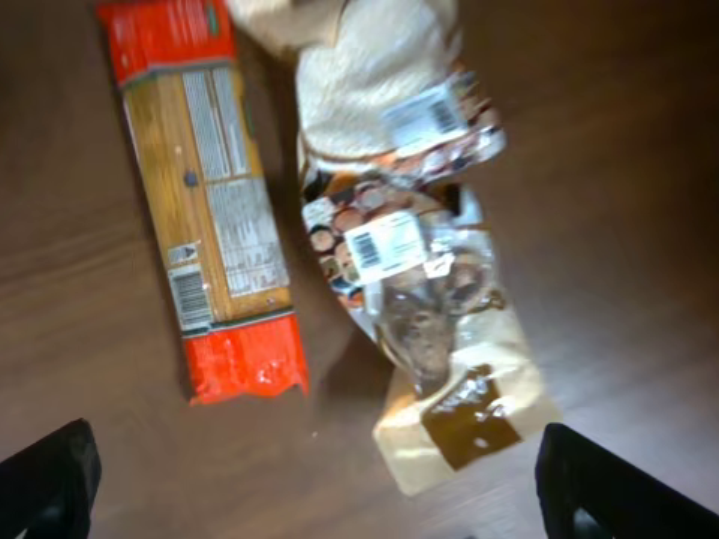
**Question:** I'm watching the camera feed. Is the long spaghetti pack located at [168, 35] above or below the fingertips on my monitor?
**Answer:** Above.

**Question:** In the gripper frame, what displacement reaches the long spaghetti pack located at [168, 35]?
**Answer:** Left by 0.105 meters / up by 0.079 meters / forward by 0.294 meters.

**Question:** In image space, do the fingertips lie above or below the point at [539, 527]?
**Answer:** Above.

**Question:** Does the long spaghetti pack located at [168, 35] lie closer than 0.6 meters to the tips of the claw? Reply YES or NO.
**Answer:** YES.

